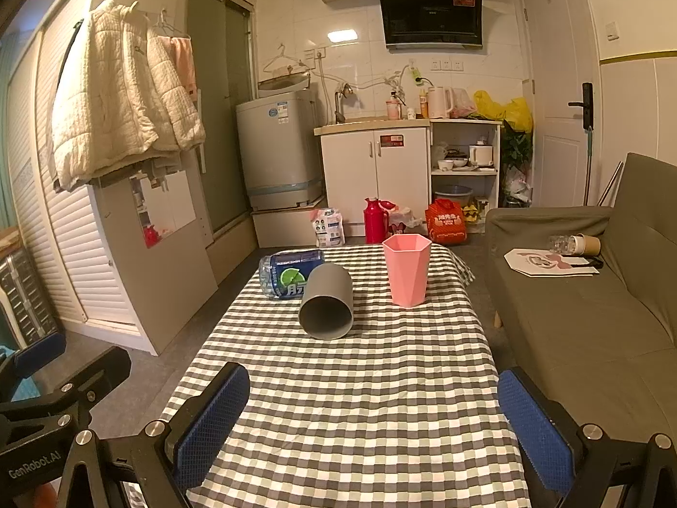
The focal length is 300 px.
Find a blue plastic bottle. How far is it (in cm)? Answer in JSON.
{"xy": [285, 272], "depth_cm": 46.2}
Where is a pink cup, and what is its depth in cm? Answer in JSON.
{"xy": [406, 253], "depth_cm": 39.4}
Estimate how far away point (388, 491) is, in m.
0.205
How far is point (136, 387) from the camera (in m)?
0.890
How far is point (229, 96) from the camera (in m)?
1.614
